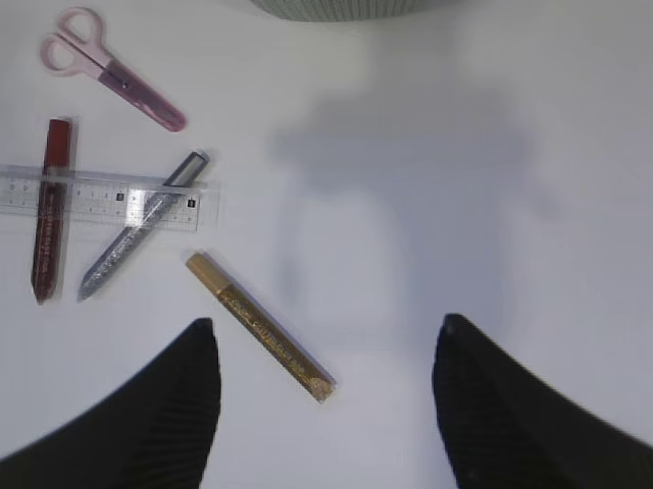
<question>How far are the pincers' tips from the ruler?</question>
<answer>10.9 inches</answer>
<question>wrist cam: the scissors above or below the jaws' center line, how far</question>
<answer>1.2 inches up</answer>
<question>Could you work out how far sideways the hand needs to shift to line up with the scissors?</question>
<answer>6.3 inches left</answer>
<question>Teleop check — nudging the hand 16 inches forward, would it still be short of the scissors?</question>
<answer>No</answer>
